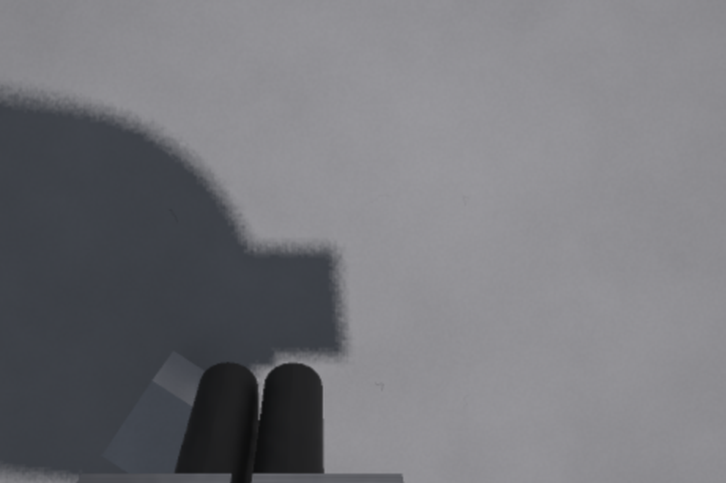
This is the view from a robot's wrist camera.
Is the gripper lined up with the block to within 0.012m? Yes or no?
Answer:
no
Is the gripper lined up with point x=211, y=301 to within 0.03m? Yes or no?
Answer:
yes
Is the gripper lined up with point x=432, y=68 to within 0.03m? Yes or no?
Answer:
no
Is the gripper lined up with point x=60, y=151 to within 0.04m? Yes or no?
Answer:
no
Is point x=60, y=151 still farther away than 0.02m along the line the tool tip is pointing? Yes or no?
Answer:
yes
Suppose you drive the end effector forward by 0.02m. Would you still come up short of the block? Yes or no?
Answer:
no
